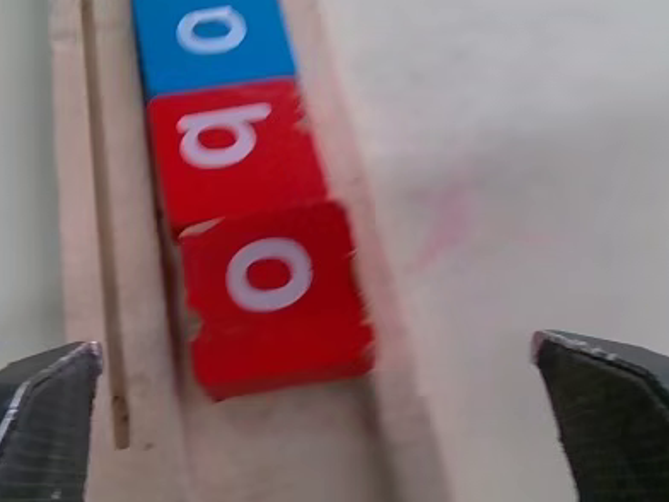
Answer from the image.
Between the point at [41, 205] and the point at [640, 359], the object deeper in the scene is the point at [41, 205].
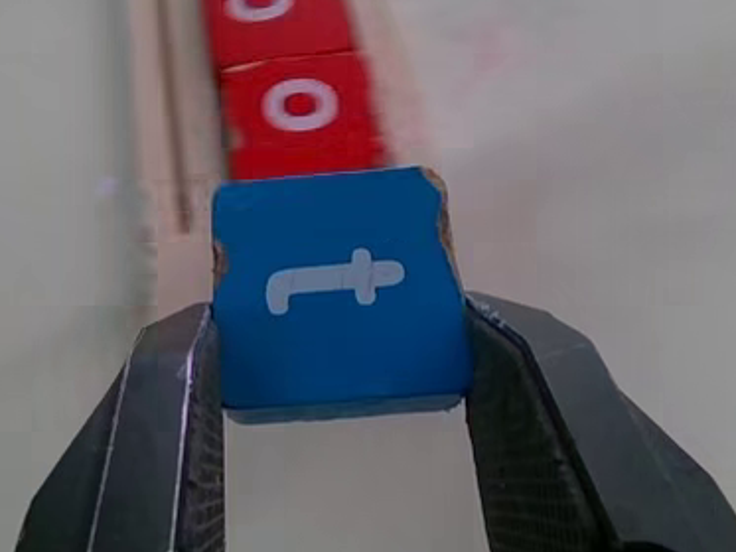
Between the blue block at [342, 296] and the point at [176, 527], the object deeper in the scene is the blue block at [342, 296].
